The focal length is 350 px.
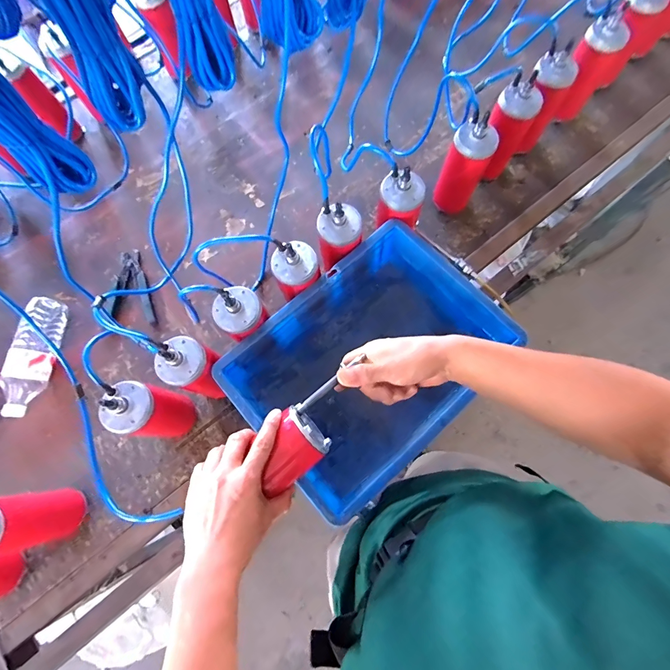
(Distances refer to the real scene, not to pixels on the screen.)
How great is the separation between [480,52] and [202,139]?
717 mm

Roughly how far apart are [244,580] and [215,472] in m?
1.07

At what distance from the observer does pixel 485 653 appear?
0.21m

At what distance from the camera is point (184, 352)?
1.705 feet

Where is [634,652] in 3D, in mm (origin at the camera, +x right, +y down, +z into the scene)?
(142, 151, 167)

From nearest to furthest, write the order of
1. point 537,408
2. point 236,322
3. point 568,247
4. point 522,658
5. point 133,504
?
1. point 522,658
2. point 537,408
3. point 236,322
4. point 133,504
5. point 568,247

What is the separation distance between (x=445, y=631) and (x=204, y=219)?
793mm

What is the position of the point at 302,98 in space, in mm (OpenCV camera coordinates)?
(-80, -580, 859)

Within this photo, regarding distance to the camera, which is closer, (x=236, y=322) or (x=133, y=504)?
(x=236, y=322)

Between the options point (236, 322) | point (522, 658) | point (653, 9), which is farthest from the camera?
point (653, 9)

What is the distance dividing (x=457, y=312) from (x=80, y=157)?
0.58 m

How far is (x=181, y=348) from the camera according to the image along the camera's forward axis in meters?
0.52

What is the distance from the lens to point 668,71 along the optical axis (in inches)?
34.25

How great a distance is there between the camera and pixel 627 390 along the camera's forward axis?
0.34m

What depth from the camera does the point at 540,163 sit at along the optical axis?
781mm

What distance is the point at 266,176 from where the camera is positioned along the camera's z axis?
80.8cm

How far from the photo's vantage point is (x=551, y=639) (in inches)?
7.60

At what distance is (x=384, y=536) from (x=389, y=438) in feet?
0.52

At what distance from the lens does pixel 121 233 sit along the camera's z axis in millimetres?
787

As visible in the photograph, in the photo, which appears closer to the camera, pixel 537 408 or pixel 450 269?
pixel 537 408

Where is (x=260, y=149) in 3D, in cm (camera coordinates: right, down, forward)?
(-17.6, -43.8, 82.6)

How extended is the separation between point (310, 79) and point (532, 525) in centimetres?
101.6

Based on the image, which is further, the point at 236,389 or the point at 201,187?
the point at 201,187
